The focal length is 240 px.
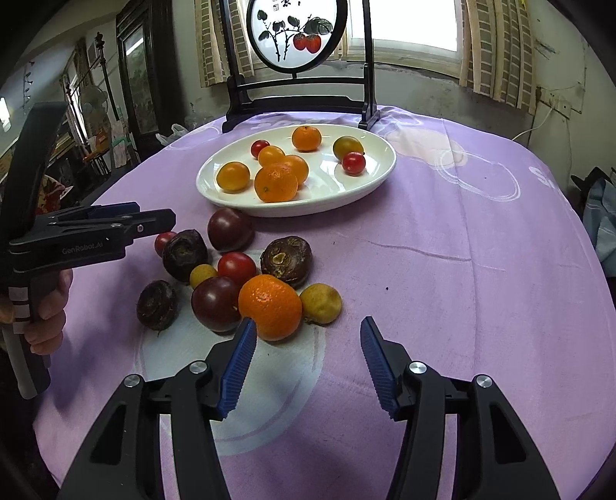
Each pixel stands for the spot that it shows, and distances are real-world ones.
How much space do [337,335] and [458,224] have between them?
17.8 cm

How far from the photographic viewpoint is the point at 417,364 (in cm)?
7.5

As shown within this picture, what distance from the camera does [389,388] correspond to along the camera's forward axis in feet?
0.237

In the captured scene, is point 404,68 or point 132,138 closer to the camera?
point 404,68

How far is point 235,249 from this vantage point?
0.682ft

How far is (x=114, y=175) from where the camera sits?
1.395m

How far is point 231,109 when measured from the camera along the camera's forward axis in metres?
0.493

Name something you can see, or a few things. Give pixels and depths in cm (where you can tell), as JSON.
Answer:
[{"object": "mandarin", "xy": [270, 307], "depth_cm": 13.9}, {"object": "small yellow fruit", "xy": [320, 303], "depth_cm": 15.0}, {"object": "purple cloth", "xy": [443, 292], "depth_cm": 16.7}, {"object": "dark plum-coloured tomato", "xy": [216, 304], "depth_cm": 14.5}, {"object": "white plate", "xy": [370, 181]}]

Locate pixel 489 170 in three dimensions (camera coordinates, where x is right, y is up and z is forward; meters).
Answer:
(0.290, 0.146, 0.278)

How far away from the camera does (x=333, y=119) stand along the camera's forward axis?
0.456 m

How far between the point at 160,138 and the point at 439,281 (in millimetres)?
1451

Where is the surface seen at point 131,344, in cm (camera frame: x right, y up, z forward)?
(-15.4, -7.2, 15.4)

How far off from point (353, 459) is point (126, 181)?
576 mm

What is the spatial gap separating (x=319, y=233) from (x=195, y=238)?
0.115 m

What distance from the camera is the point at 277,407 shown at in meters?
0.125

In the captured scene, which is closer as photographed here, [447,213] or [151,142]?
[447,213]

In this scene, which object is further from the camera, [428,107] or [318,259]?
[428,107]

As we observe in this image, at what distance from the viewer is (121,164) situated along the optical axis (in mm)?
1369
